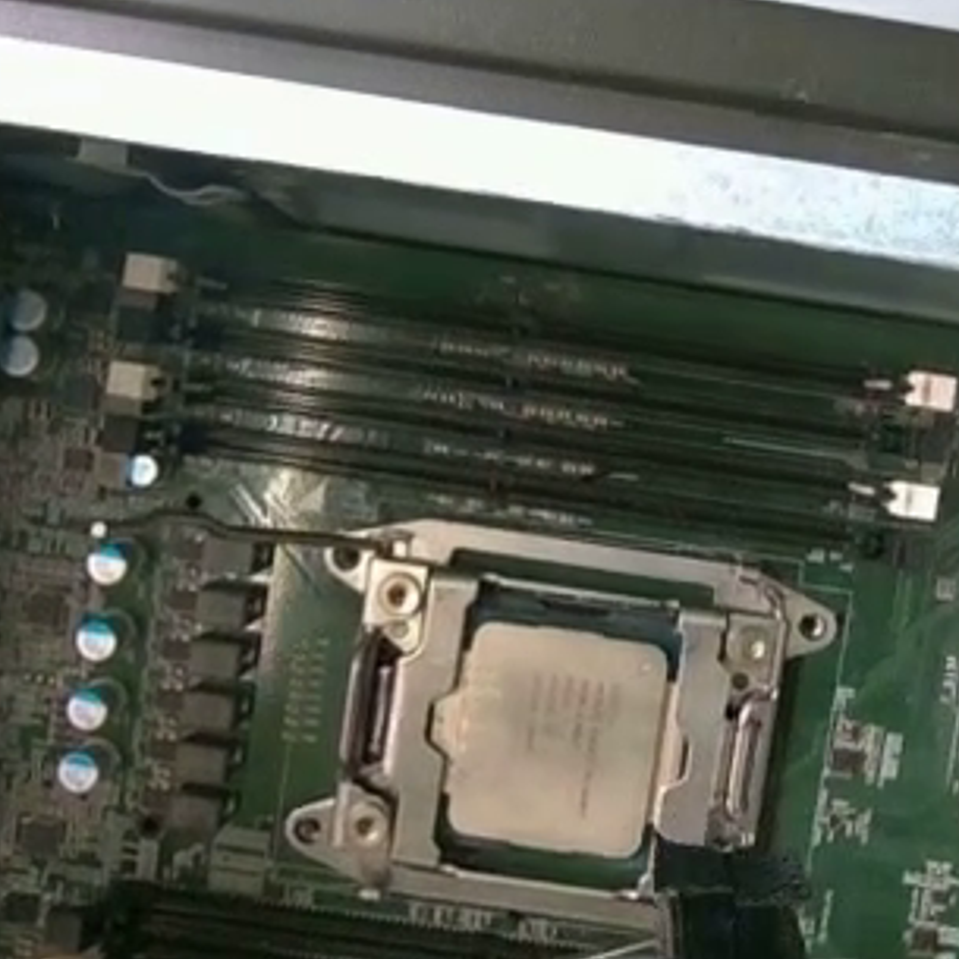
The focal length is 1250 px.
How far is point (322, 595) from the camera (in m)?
0.252
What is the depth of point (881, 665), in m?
0.254
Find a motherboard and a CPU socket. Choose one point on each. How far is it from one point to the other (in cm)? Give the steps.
Motherboard: pixel (265, 611), depth ≈ 25.2 cm
CPU socket: pixel (561, 702), depth ≈ 24.5 cm
Difference across the image ≈ 6.3 cm
Depth difference = 25.2 - 24.5 = 0.7 cm
Straight-line distance = √(difference across the image² + depth difference²) = √(6.3² + 0.7²) = 6.3 cm
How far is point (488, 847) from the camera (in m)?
0.250
